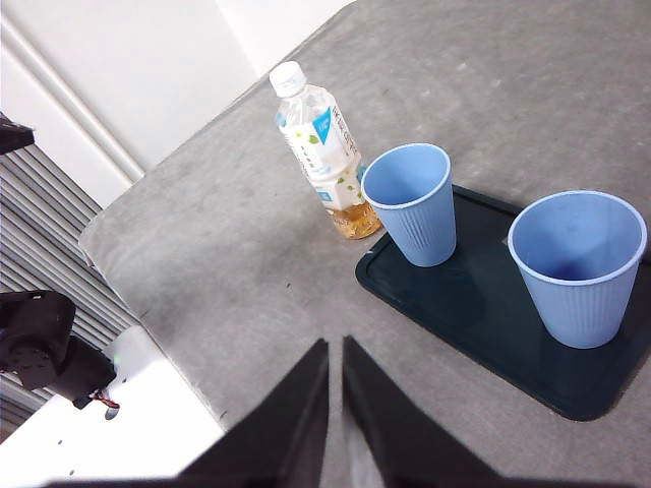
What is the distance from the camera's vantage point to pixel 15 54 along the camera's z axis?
1182 millimetres

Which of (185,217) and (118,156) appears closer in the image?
(185,217)

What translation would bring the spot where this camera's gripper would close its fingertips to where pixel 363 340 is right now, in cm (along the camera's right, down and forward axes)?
(2.9, 6.6, 32.6)

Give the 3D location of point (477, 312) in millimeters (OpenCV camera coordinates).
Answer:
(130, 64, 416)

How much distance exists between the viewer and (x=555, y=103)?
0.553 metres

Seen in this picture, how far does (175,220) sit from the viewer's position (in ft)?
2.359

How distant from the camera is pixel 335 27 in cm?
94.0

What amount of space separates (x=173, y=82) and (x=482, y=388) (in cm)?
137.8

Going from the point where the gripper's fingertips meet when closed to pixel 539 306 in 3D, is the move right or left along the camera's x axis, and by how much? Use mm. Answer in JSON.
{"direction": "right", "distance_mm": 152}

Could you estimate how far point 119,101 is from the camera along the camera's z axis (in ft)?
4.513

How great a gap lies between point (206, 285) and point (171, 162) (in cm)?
35.6

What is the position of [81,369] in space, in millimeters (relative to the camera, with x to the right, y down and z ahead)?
(-277, 140, 507)

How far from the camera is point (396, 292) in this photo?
1.528 feet

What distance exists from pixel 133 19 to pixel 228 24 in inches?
11.29

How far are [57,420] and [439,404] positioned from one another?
450 millimetres

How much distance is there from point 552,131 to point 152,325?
53.7 centimetres

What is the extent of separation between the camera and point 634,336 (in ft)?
1.162

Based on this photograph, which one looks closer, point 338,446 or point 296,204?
point 338,446

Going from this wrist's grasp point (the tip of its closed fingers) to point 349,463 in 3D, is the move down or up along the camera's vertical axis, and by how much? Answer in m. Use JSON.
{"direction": "down", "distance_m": 0.154}

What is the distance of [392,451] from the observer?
0.071 m

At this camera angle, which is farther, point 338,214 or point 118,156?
point 118,156

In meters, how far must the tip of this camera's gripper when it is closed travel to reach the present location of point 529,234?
0.270

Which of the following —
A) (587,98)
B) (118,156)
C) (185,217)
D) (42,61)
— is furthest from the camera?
(118,156)

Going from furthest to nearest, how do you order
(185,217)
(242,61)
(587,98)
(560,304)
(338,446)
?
1. (242,61)
2. (185,217)
3. (587,98)
4. (338,446)
5. (560,304)

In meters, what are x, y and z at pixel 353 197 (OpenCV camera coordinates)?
(0.022, -0.049, 0.498)

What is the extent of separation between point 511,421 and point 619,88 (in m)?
0.408

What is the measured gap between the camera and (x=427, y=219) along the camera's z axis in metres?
0.410
